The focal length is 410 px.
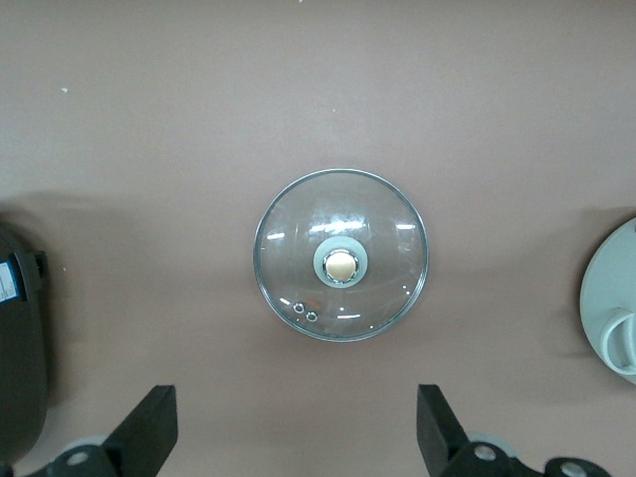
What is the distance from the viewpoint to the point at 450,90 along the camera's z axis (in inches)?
20.84

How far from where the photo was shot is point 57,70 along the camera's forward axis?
541mm

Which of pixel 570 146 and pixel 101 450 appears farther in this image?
pixel 570 146

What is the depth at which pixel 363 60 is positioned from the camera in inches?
20.74

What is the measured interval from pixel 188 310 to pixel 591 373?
593 millimetres

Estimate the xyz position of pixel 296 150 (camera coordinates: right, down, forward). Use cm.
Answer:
(-2.8, -11.8, 54.9)

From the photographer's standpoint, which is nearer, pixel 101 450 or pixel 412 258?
pixel 101 450

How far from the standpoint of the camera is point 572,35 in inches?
20.25

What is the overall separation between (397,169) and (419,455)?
428 millimetres

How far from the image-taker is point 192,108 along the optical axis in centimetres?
54.4

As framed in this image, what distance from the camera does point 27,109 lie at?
0.551m

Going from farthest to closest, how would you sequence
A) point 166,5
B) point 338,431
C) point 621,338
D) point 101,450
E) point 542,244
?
point 338,431, point 542,244, point 166,5, point 621,338, point 101,450

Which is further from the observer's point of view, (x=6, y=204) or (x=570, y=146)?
(x=6, y=204)

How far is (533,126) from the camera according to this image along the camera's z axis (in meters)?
0.534

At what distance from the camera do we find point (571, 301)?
570 millimetres

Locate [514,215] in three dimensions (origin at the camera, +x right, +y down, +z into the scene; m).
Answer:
(0.269, -0.031, 0.553)

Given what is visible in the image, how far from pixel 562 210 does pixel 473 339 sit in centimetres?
21.7

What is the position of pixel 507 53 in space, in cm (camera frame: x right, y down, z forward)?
(24.5, -23.9, 52.0)

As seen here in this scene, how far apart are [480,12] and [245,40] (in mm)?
303

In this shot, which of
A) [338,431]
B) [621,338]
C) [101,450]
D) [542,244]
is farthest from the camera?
[338,431]

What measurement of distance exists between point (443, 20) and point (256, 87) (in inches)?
9.99

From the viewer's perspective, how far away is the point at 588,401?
0.592 meters

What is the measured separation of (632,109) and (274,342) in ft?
1.891
